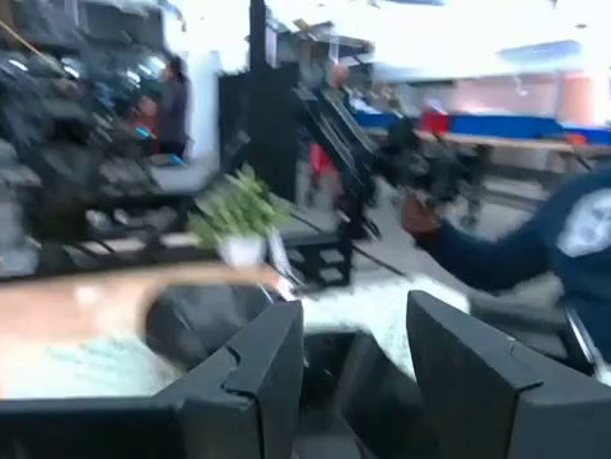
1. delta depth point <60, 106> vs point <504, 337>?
0.479 metres
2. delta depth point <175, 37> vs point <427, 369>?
3.895 metres
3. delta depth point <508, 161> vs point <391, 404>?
3.996 metres
